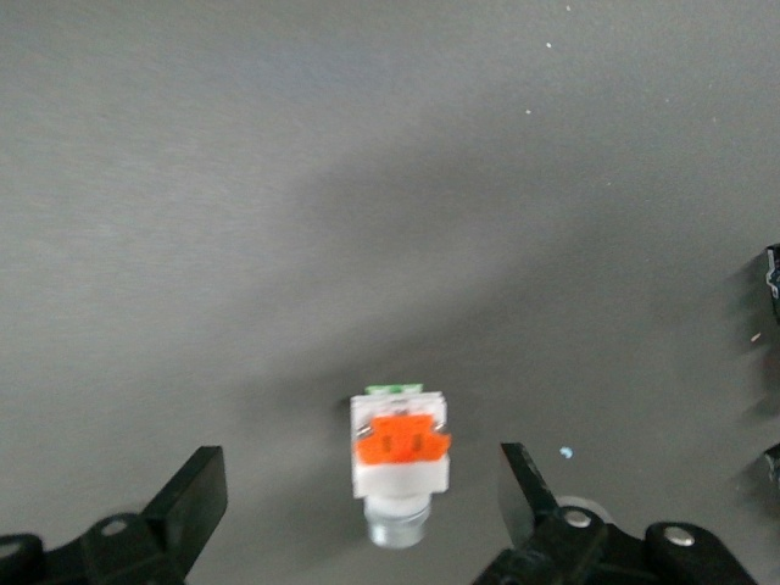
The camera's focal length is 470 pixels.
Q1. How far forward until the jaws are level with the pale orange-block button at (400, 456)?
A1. 0.017m

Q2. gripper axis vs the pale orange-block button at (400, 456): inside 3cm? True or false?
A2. true

